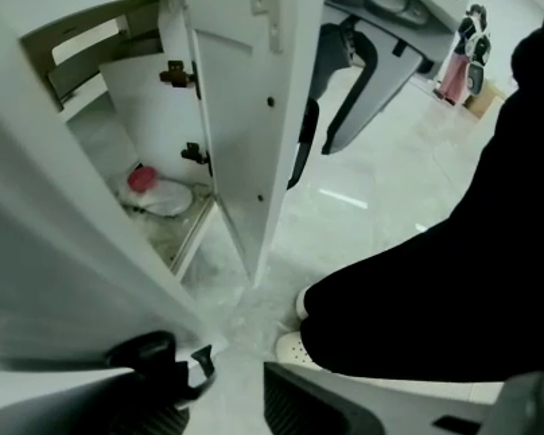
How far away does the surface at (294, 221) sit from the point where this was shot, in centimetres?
Looks like 80 centimetres.
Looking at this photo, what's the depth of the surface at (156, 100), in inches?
Approximately 14 inches.
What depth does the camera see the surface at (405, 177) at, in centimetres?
The camera is 112 centimetres from the surface at (405, 177).
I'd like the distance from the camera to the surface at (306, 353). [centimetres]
47 centimetres from the camera.
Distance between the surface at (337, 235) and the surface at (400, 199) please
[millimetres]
About 472 millimetres apart.
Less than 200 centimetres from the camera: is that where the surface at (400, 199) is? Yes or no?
Yes.
